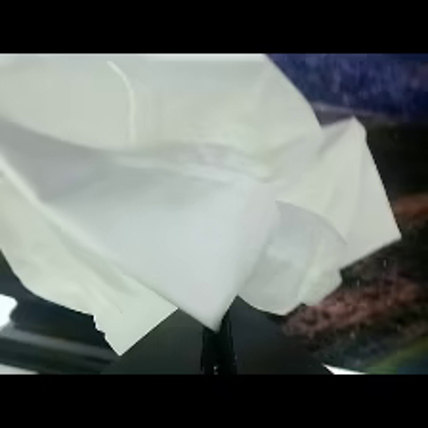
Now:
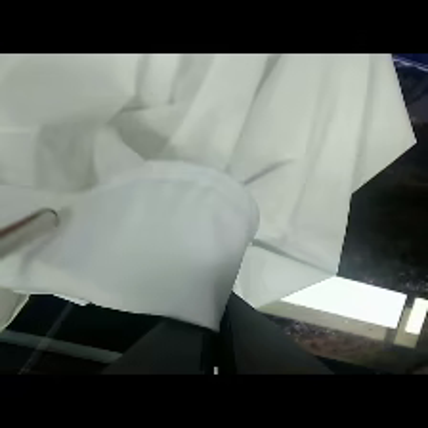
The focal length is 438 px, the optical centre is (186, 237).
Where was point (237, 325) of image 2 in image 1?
on the gripper
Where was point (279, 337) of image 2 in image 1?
on the gripper
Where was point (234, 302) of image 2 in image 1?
on the gripper
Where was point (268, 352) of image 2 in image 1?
on the gripper
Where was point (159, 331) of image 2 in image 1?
on the gripper
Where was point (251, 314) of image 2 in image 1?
on the gripper
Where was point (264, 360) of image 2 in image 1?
on the gripper
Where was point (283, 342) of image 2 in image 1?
on the gripper
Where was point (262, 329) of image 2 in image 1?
on the gripper
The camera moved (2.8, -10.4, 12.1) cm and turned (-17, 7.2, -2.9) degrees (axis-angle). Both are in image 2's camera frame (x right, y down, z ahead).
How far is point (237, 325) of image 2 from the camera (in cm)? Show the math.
In image 1: it moves with the camera, so can't triangulate
Depth ≈ 13.4 cm
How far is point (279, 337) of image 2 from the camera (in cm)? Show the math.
In image 1: it moves with the camera, so can't triangulate
Depth ≈ 12.4 cm
